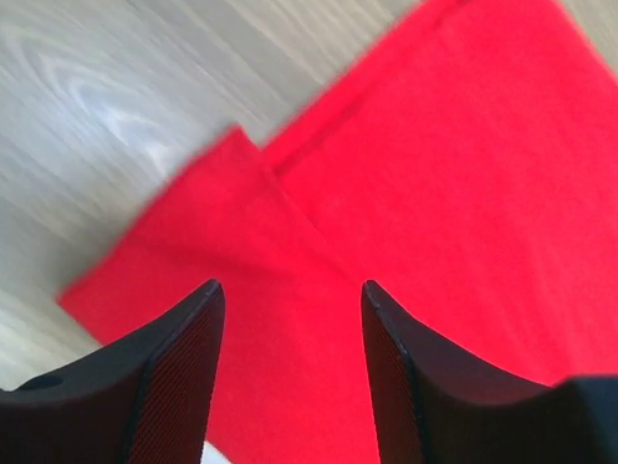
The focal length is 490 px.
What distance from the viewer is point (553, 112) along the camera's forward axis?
1.043ft

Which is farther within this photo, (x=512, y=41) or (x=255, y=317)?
(x=512, y=41)

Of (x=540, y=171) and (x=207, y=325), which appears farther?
(x=540, y=171)

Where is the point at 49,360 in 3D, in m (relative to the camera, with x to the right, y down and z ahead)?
(-0.117, 0.057, 0.217)

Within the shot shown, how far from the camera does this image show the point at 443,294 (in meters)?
0.296

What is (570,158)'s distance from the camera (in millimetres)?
328

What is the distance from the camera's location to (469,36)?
287 mm

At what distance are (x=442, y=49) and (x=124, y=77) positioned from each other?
17.5 cm

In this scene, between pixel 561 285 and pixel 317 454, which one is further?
pixel 561 285

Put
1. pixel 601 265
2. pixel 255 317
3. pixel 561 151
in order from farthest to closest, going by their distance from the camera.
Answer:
pixel 601 265 > pixel 561 151 > pixel 255 317

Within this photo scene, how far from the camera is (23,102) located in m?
0.204

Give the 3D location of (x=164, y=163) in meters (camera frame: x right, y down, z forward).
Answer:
(-0.068, -0.032, 0.229)

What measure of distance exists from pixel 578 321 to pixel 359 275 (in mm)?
185

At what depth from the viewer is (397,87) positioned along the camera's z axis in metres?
0.272

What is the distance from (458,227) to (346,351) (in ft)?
0.334

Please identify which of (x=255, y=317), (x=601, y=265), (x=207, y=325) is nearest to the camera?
(x=207, y=325)

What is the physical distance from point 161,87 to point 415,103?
14.0 centimetres

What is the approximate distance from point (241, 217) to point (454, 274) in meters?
0.138

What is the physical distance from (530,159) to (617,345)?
170 mm

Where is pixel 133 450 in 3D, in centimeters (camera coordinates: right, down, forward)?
(-2.7, 3.4, 7.4)

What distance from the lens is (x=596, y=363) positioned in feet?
1.177

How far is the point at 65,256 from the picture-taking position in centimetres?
21.6

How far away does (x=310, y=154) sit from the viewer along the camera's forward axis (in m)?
0.256
